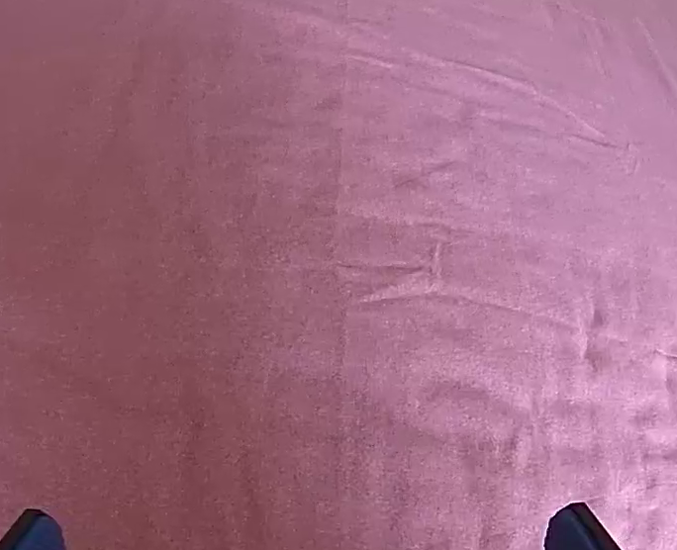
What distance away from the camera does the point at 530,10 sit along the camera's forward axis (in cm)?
79.9

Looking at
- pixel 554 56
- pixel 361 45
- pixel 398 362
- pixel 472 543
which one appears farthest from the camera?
pixel 554 56

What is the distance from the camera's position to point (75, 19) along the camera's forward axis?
1.822ft

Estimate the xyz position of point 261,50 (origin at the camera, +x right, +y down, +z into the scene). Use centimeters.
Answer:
(-7.5, -23.2, 59.2)

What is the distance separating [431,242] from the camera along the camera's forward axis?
52.5 centimetres

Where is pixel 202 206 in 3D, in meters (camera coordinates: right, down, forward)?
(-0.109, -0.057, 0.484)

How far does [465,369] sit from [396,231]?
0.132 m

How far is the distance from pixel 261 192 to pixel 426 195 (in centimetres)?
15.1

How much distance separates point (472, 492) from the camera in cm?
41.6

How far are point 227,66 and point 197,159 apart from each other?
0.125m

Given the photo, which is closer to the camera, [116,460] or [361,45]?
[116,460]

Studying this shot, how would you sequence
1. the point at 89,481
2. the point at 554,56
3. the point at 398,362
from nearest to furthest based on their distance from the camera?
the point at 89,481 → the point at 398,362 → the point at 554,56

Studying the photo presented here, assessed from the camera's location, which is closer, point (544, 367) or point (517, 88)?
point (544, 367)

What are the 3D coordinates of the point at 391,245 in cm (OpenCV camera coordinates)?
(4.4, -2.5, 51.1)

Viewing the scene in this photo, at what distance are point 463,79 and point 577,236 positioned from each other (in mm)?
220

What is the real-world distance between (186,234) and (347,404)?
0.593 feet

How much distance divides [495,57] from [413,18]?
110 millimetres

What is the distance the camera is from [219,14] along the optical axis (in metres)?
0.606

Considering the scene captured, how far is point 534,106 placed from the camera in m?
0.675

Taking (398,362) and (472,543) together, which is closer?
(472,543)

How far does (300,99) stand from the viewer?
0.571 m

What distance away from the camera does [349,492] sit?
39.4 cm

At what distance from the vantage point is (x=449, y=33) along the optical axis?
27.56 inches
